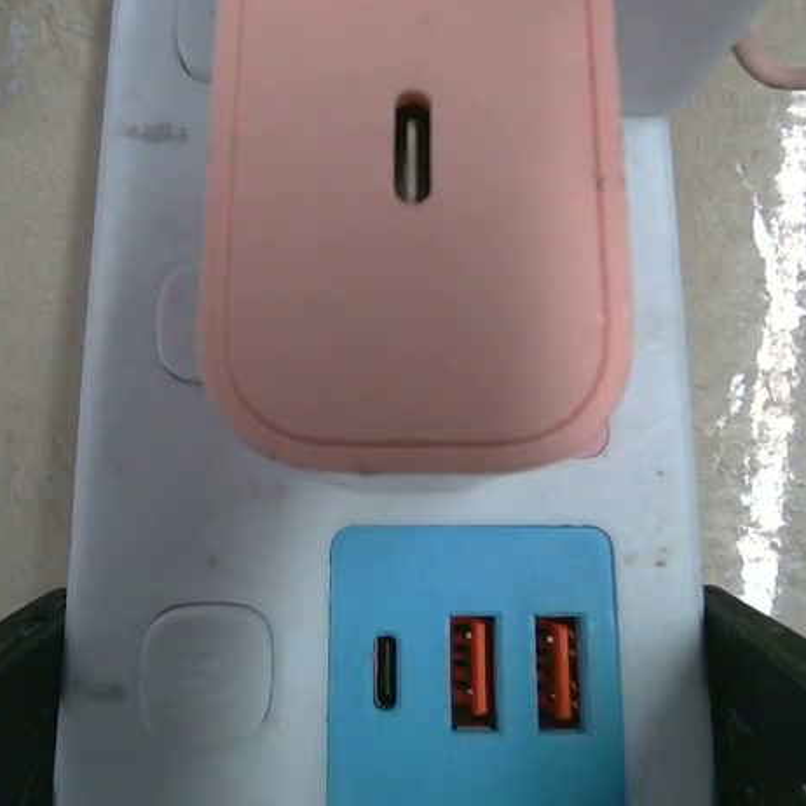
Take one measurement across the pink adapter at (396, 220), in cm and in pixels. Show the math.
Physical size ≈ 3.5 cm
Edges: (206, 220), (625, 220)
Size in pixels = 625 - 206 = 419 px
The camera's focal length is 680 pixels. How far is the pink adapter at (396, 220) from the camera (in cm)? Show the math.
Distance from the camera = focal length · physical size / size in pixels = 680 · 3.5 / 419 = 5.7 cm
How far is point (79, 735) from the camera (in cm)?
7.9
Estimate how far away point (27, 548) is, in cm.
13.4
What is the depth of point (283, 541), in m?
0.079
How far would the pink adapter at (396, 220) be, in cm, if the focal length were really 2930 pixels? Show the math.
Distance from the camera = focal length · physical size / size in pixels = 2930 · 3.5 / 419 = 24.5 cm
